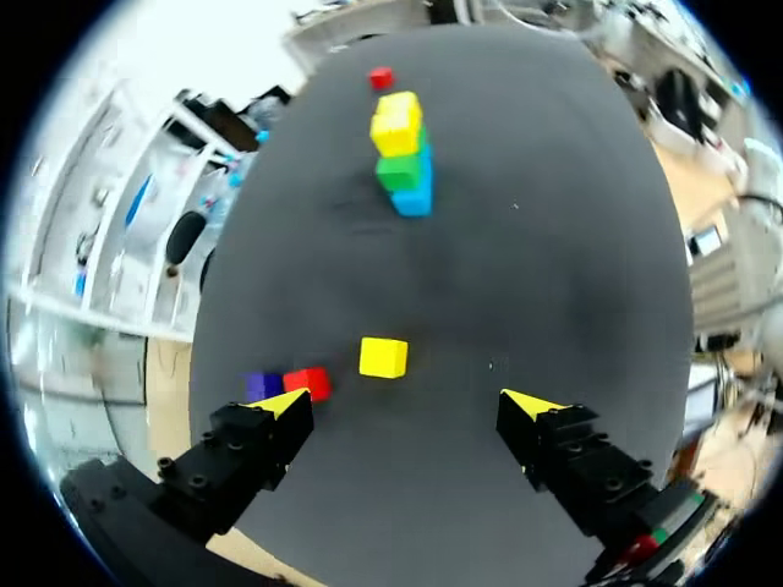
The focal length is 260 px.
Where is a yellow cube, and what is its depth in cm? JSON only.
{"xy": [384, 355], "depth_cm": 19.8}
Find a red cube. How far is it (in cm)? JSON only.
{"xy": [313, 378], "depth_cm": 22.3}
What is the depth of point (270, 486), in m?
0.06
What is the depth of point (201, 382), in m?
0.30
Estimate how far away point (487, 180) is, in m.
0.24
